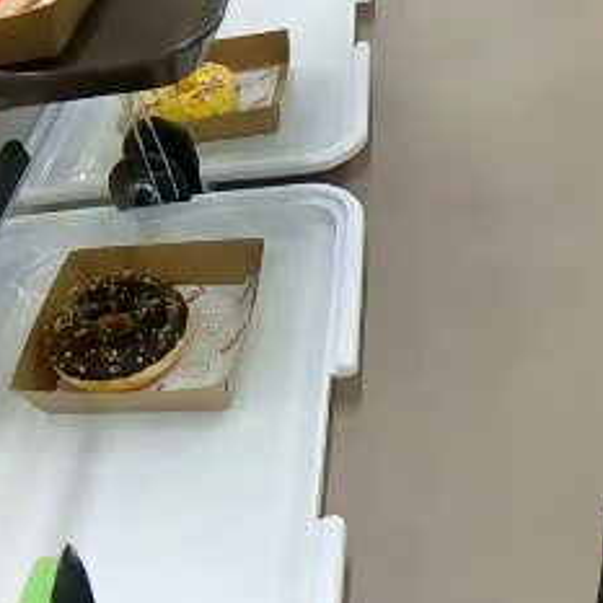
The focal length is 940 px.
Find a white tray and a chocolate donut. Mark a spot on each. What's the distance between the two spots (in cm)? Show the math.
White tray: at (197, 526), depth ≈ 48.7 cm
Chocolate donut: at (117, 337), depth ≈ 57.2 cm
Offset in the image plane ≈ 11.0 cm
Depth offset = 57.2 - 48.7 = 8.5 cm
Distance = √(offset in the image plane² + depth offset²) = √(11.0² + 8.5²) = 13.9 cm
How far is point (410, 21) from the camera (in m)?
0.869
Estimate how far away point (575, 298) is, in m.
0.563
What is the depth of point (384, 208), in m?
0.667
